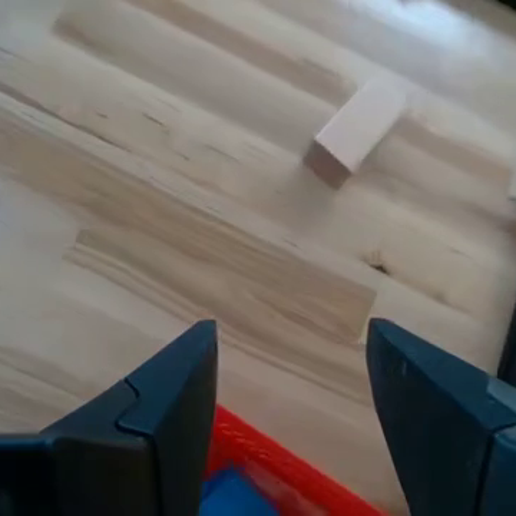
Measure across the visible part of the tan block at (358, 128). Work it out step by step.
Real size ≈ 2.9 cm
Opposite edges: (338, 110), (376, 143)
Apparent size = √((376 − 338)² + (143 − 110)²) = 50 px
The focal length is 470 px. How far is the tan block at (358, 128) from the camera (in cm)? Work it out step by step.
Distance from the camera = focal length × real size / apparent size = 470 × 2.9 / 50 = 27.3 cm
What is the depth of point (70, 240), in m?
0.256
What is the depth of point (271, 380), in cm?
25.9
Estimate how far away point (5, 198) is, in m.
0.255
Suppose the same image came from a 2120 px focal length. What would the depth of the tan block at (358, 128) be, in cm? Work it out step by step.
Distance from the camera = focal length × real size / apparent size = 2120 × 2.9 / 50 = 123.0 cm
